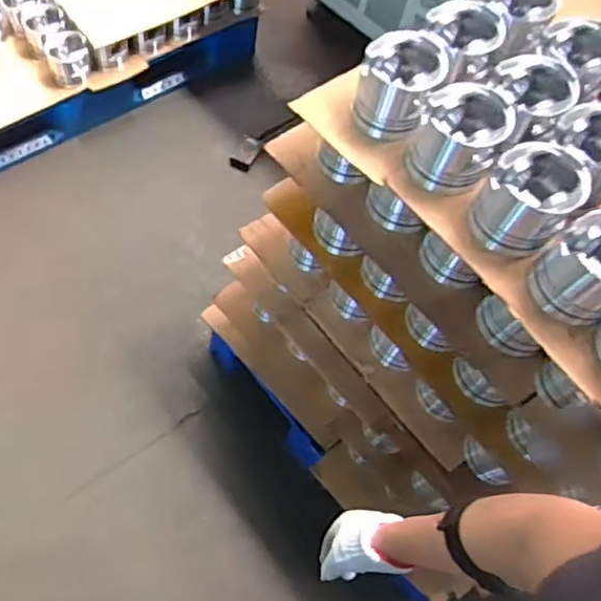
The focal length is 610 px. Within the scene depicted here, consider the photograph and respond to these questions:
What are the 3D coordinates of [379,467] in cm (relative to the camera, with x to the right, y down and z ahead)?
(16.2, 35.4, 128.8)

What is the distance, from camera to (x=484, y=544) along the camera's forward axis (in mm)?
473

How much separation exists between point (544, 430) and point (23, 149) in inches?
63.65

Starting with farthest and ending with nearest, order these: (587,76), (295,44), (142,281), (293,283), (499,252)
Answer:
(295,44)
(142,281)
(293,283)
(587,76)
(499,252)

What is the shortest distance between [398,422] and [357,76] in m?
0.574

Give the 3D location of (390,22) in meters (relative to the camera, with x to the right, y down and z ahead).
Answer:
(0.266, -0.861, 2.124)

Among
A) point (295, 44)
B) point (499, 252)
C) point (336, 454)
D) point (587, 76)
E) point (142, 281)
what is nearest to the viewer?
point (499, 252)

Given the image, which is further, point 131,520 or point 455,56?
point 131,520

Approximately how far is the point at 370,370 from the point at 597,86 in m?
0.539

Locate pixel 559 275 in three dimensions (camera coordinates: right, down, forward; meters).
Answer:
(0.310, -0.025, 0.813)

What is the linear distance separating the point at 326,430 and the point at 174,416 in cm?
38.8

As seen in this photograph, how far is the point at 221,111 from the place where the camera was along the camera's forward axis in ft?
7.011

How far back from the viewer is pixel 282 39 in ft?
8.124

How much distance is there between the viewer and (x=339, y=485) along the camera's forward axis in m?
1.363

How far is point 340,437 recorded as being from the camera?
1.331m

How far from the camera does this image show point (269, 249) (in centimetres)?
117.9

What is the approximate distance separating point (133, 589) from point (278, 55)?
6.611ft

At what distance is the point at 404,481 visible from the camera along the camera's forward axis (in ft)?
4.131

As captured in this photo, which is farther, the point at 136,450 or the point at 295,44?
the point at 295,44

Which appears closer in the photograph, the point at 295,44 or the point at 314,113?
the point at 314,113

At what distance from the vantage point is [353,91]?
98.5cm

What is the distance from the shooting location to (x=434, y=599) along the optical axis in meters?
1.215

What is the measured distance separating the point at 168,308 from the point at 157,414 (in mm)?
329
